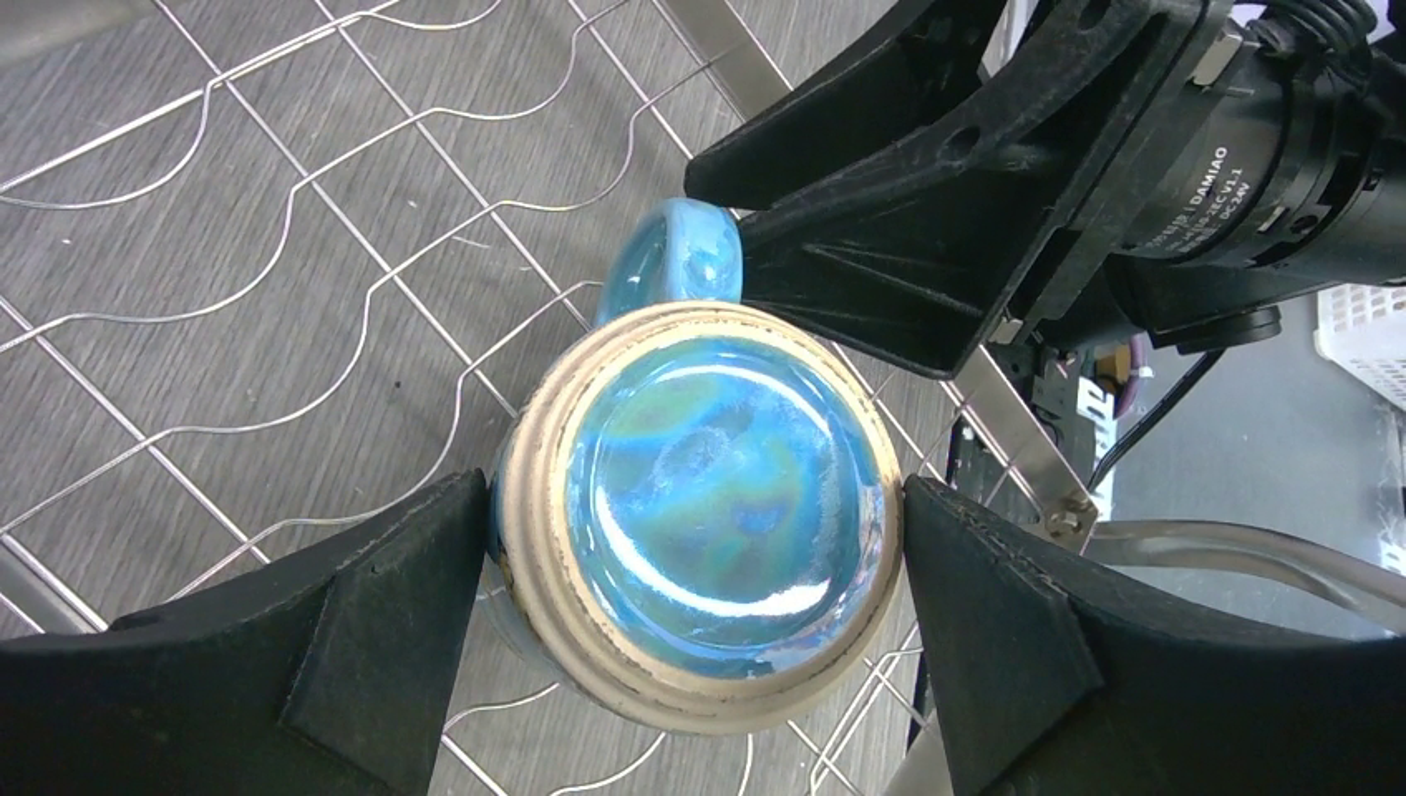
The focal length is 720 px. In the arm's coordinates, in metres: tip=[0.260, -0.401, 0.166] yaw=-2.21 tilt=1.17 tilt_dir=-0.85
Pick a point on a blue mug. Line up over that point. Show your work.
Blue mug: pixel (695, 480)
Spot straight below the gripper: (690, 488)
Gap right in the picture ≈ -0.006 m
Gap up in the picture ≈ -0.001 m
Picture right, in the arm's axes = (cos(yaw), sin(yaw)) = (cos(-2.21), sin(-2.21)) = (-0.597, -0.803)
Picture up, in the arm's axes = (-sin(yaw), cos(yaw)) = (0.803, -0.597)
Move = gap right · picture right + gap up · picture up = -0.006 · (-0.597, -0.803) + (-0.001) · (0.803, -0.597) = (0.003, 0.005) m
New position = tip + move = (0.260, -0.401) + (0.003, 0.005) = (0.263, -0.396) m
Length of the move = √(0.003² + 0.005²) = 0.006 m
Already lined up (within 0.02 m)? 0.006 < 0.02, so yes
